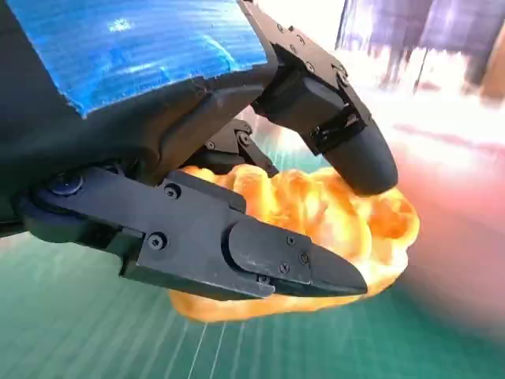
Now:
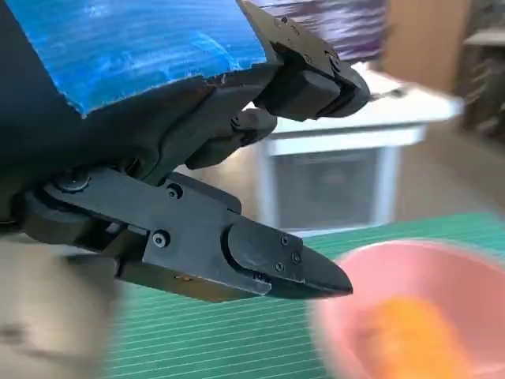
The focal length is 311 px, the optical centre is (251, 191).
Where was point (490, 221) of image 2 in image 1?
out of view
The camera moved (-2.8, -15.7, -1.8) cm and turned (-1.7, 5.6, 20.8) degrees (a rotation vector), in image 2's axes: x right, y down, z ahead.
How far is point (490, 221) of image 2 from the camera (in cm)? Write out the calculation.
In image 1: out of view, so can't triangulate
Estimated depth ≈ 46.7 cm
